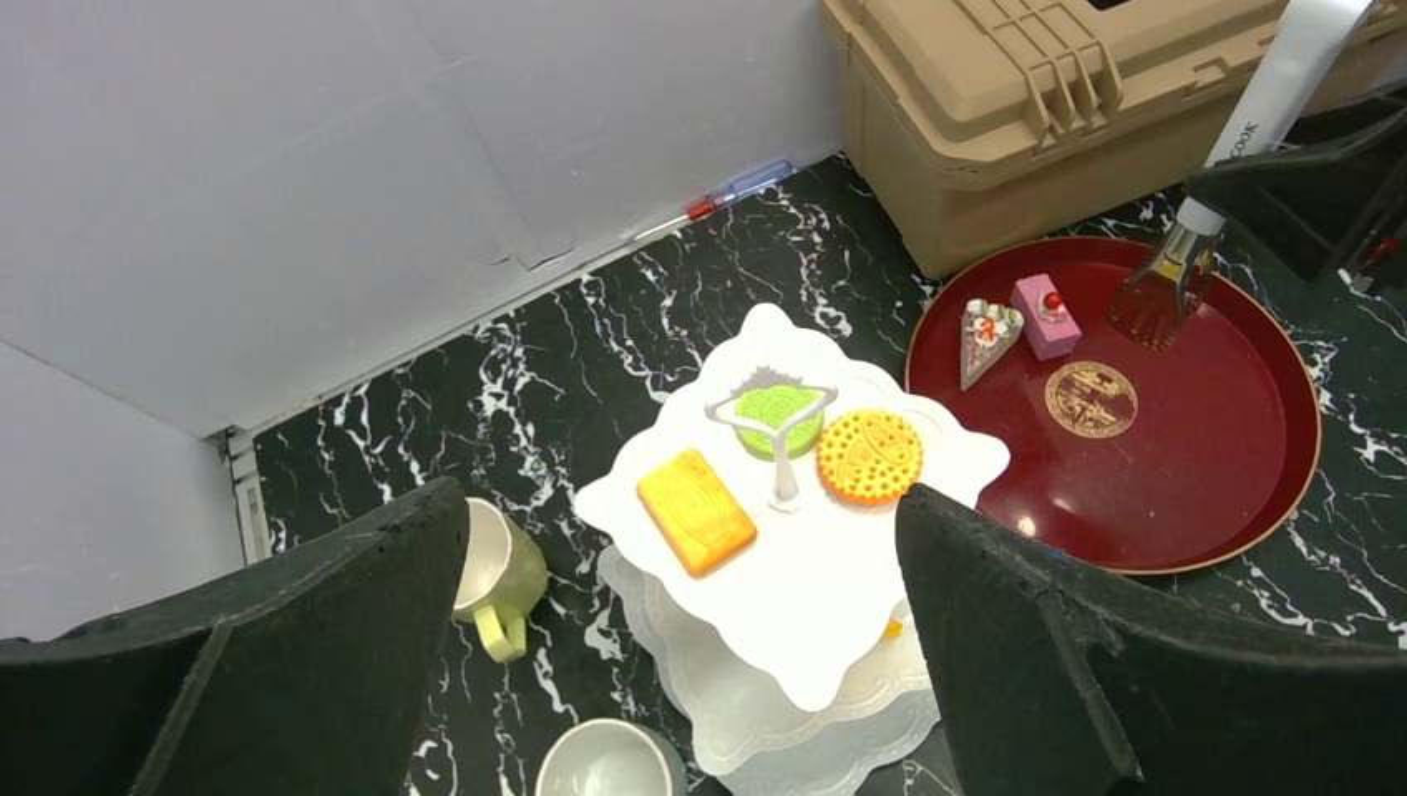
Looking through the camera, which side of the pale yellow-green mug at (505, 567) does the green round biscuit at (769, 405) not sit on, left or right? left
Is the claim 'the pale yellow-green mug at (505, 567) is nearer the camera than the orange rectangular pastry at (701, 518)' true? no
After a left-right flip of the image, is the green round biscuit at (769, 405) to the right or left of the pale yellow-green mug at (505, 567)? left
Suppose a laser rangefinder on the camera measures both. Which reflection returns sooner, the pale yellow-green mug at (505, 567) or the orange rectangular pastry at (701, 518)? the orange rectangular pastry
